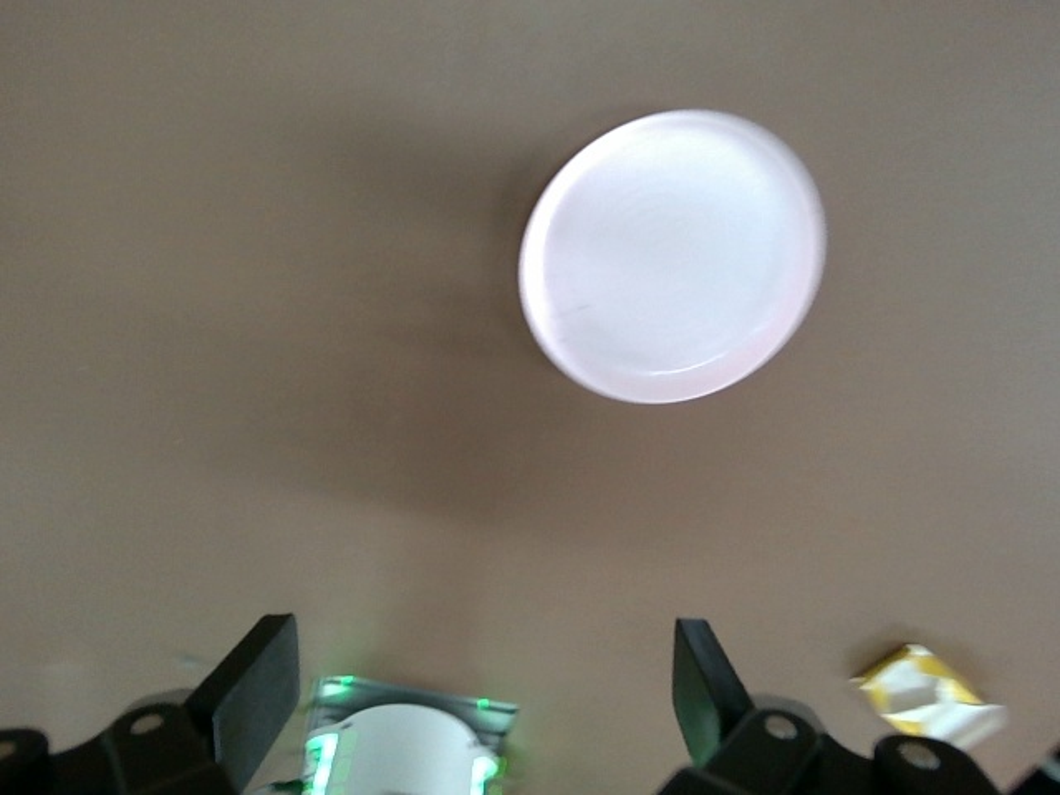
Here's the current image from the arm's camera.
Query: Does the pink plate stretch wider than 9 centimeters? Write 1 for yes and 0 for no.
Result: 1
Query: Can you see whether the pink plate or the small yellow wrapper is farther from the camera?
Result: the small yellow wrapper
